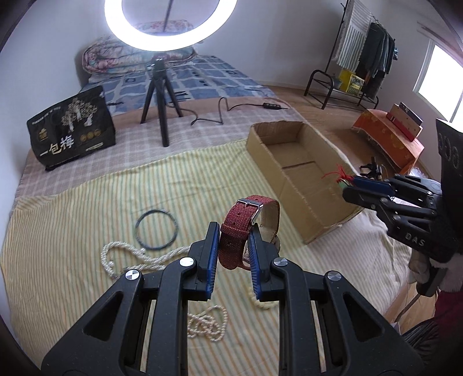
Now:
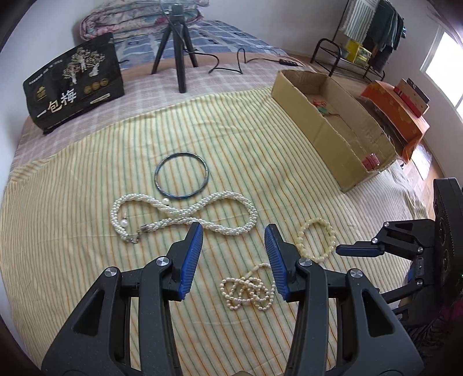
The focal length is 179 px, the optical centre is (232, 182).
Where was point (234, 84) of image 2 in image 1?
[212, 137]
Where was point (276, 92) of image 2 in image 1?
[250, 146]
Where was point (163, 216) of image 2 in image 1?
[140, 262]
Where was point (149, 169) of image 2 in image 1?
[131, 221]
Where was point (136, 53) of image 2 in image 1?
[131, 94]
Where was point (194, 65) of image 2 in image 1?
[180, 115]
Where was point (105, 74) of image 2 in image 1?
[98, 125]
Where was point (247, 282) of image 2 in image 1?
[201, 319]
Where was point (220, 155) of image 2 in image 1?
[189, 213]
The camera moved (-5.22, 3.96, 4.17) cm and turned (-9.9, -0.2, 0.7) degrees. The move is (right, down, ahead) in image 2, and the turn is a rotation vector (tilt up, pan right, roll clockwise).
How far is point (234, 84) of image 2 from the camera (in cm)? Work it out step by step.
Match in image 1: (212, 137)
Lens distortion: too large to triangulate
Depth: about 35.5 cm
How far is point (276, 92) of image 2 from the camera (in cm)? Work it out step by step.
Match in image 1: (250, 146)
Lens distortion: too large to triangulate
Depth: about 31.8 cm
